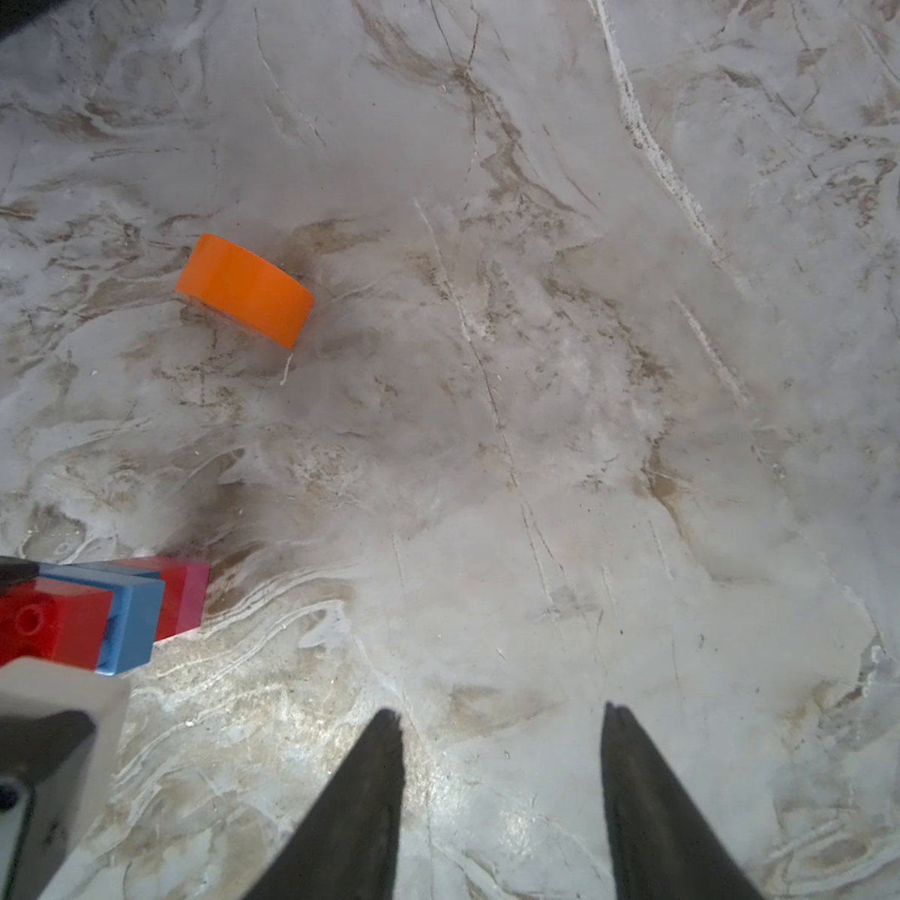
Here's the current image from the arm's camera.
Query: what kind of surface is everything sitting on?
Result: a grey and brown marble-patterned surface
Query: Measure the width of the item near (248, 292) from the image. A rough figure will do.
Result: Roughly 3 centimetres.
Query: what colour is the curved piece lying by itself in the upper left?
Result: It's bright orange.
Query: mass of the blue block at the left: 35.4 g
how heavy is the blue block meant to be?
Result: The blue block's mass is given as 35.4 g.
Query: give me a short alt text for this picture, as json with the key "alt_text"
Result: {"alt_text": "Wrist camera view of a marbled surface with a lone curved piece at upper left, a few blocks at the left edge and two dark gripper fingers at the bottom"}
